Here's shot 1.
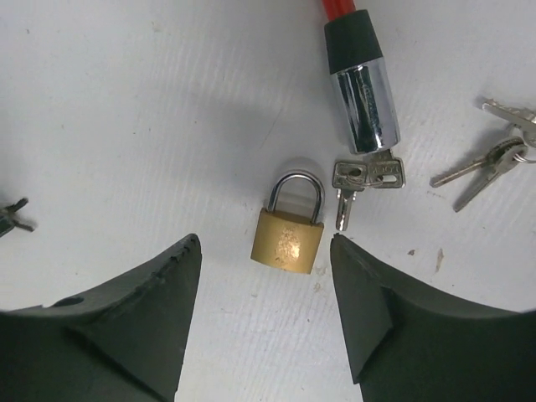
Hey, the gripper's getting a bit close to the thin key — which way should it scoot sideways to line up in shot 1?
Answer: right
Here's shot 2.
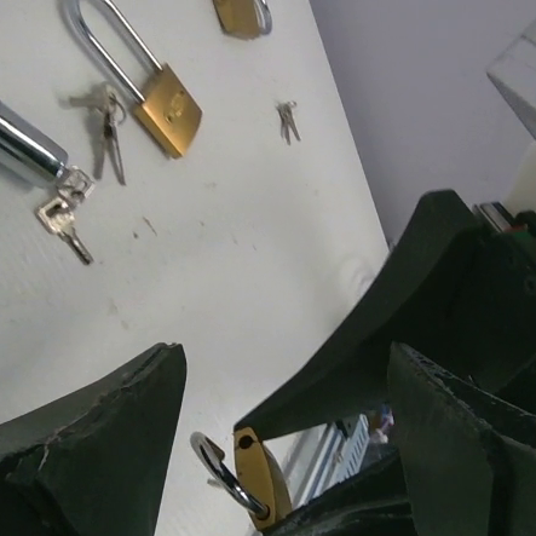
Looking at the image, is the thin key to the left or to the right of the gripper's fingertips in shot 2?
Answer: left
